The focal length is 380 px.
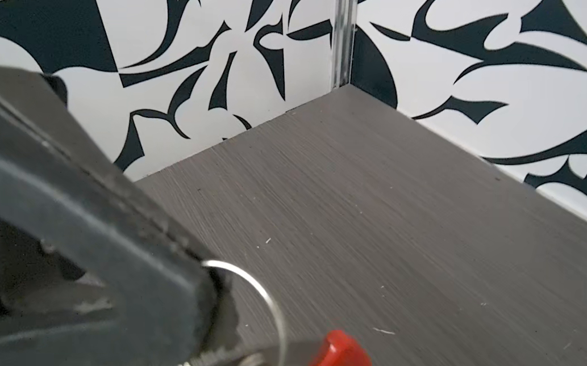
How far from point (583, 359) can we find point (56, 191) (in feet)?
1.74

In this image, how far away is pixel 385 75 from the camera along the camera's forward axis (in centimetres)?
81.3

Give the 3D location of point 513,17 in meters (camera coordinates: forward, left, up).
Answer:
(0.587, -0.305, 0.219)

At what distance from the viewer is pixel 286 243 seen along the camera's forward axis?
0.54 metres

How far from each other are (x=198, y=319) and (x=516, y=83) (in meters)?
0.67

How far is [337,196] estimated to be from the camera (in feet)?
2.01

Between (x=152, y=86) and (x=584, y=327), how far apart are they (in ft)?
2.23

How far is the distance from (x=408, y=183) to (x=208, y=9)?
1.420 feet

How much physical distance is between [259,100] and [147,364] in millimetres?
778

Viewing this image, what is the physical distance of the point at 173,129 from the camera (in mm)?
723

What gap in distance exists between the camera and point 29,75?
93mm

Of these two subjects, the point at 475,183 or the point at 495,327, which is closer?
the point at 495,327

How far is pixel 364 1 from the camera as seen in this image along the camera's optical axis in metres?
0.79

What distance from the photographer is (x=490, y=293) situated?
0.49 m

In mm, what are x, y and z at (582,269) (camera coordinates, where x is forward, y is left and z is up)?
(517, -350, -100)

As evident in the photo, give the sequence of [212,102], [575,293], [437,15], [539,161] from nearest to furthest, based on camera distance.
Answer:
[575,293]
[539,161]
[437,15]
[212,102]

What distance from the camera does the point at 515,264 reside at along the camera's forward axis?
0.52 meters

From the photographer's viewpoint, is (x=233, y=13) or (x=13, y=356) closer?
(x=13, y=356)

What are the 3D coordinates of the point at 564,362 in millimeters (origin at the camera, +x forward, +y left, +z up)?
(431, -276, -175)

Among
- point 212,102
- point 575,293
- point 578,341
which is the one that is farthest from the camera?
point 212,102

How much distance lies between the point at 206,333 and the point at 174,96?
686 mm

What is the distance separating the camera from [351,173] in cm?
65.2

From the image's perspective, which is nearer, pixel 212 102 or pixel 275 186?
pixel 275 186
